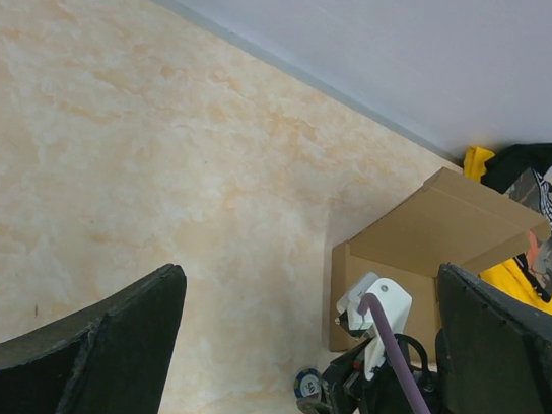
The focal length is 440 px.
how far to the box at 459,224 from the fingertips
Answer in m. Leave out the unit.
0.424
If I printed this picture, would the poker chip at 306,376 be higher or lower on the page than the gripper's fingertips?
lower
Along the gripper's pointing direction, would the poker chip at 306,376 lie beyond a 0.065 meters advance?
yes
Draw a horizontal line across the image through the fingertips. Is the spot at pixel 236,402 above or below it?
below
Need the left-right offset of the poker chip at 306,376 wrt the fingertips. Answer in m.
0.003 to the left
